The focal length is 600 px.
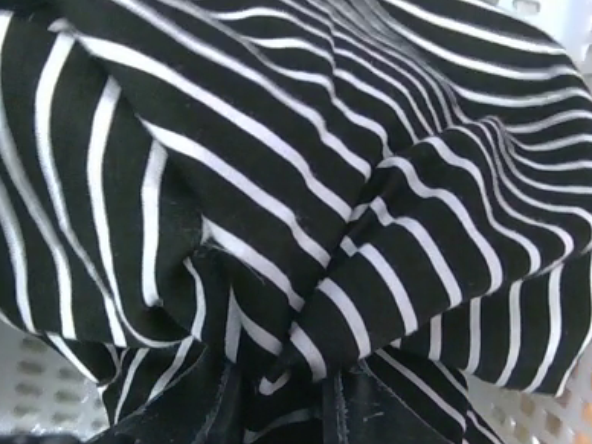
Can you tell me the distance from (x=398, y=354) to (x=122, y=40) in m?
0.088

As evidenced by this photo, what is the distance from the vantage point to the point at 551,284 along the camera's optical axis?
0.445 feet

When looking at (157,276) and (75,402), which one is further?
(75,402)

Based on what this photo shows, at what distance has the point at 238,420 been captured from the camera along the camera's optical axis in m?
0.088

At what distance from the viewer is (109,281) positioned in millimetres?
129

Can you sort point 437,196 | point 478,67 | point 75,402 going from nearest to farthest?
1. point 437,196
2. point 478,67
3. point 75,402

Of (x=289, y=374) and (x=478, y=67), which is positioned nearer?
(x=289, y=374)

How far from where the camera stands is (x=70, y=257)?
135 millimetres

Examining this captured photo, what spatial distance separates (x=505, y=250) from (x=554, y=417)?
97mm

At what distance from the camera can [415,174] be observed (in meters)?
0.130

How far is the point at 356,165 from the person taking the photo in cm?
12.5

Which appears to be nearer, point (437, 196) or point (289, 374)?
point (289, 374)

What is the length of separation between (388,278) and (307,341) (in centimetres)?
2.1

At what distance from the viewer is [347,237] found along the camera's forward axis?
120 mm

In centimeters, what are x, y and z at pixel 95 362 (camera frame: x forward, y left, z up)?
(14.8, 5.0, -3.5)

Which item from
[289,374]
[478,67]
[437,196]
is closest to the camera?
[289,374]

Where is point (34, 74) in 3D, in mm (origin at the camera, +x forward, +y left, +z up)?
(123, 52, 29)

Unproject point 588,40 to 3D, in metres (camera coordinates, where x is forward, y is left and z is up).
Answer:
(0.206, -0.101, 0.063)

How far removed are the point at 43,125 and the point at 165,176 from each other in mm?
29

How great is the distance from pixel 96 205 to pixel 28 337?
138 mm

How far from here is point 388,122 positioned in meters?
0.137

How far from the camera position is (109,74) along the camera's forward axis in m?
0.119

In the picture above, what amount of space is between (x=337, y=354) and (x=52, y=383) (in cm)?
17.2
